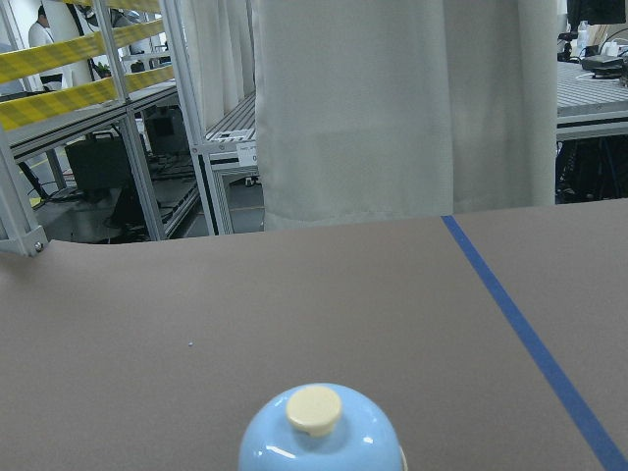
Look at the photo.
Q: Which object lies further away from the lens, the spot at pixel <370, 187> or the spot at pixel <16, 434>? Use a full sentence.
A: When the spot at pixel <370, 187> and the spot at pixel <16, 434> are compared by camera distance, the farther is the spot at pixel <370, 187>.
Q: What's farther from the viewpoint: the spot at pixel <160, 450> or the spot at pixel <385, 130>? Use a full sentence.
A: Between the spot at pixel <385, 130> and the spot at pixel <160, 450>, the one that lies farther from the camera is the spot at pixel <385, 130>.
Q: Which one is more in the foreground, the spot at pixel <554, 378> or the spot at pixel <81, 315>? Use a full sentence.
A: From the camera's viewpoint, the closer of the spot at pixel <554, 378> and the spot at pixel <81, 315> is the spot at pixel <554, 378>.
Q: distance from camera to the spot at pixel <198, 169>? Use a full sentence.
A: The photo places the spot at pixel <198, 169> at a depth of 1011 mm.
